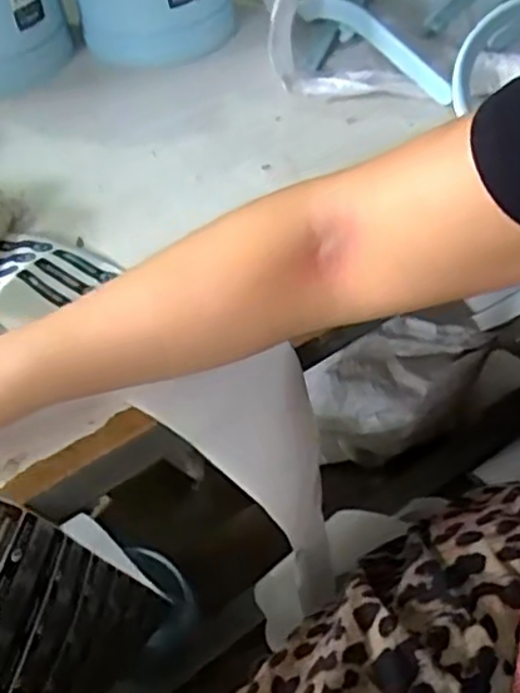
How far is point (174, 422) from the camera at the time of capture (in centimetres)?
45.6

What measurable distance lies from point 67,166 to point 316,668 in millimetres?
429

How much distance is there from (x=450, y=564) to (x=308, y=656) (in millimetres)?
107

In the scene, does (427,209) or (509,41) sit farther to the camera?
(509,41)

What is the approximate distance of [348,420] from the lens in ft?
2.696

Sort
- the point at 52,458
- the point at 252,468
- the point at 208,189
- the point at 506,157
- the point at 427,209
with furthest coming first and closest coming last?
the point at 208,189
the point at 252,468
the point at 52,458
the point at 427,209
the point at 506,157

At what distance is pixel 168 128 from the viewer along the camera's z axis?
0.651 m

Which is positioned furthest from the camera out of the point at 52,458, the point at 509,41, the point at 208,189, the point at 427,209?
the point at 509,41

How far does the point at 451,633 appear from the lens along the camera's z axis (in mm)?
415

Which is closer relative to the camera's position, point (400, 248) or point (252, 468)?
point (400, 248)

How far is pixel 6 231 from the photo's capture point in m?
0.560

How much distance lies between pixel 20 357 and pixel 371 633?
0.252 meters

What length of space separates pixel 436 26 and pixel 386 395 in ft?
1.265

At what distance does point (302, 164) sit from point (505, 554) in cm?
35.2

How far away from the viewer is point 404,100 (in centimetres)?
64.7

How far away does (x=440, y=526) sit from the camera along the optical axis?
0.495m

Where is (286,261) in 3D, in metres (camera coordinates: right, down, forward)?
(0.014, -0.045, 0.386)

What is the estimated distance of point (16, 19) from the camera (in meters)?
0.661

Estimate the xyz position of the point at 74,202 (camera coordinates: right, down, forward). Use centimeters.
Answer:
(-14.7, -11.5, 58.4)

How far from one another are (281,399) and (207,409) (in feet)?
0.175

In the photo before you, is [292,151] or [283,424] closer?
[283,424]

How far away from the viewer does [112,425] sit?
0.455 meters

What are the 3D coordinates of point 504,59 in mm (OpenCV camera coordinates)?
(223, -262, 655)
